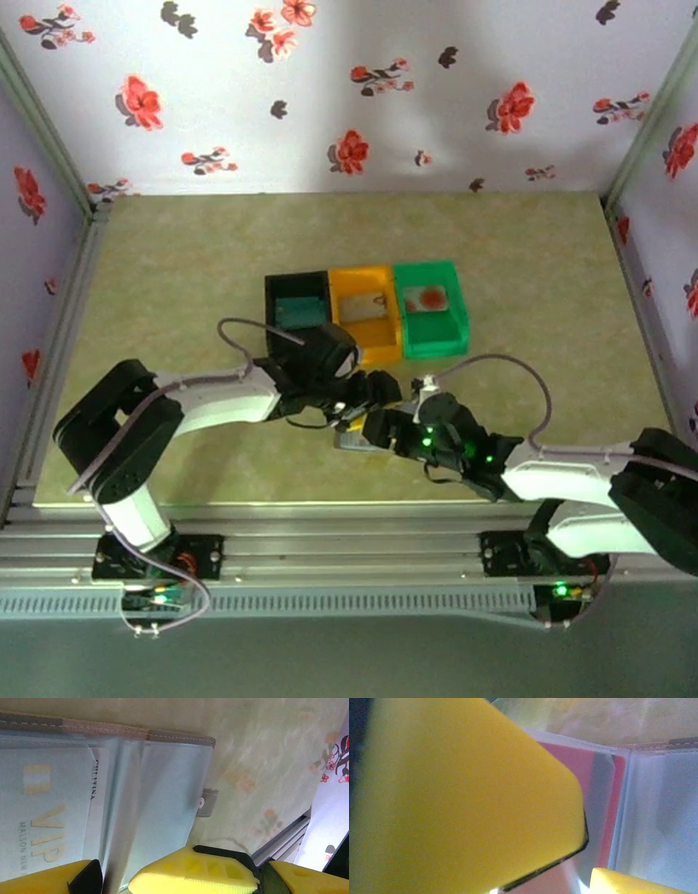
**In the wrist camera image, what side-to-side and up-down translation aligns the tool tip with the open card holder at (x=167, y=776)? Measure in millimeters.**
9 mm left / 6 mm up

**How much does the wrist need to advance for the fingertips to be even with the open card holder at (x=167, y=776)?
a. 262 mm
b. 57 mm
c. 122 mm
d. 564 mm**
b.

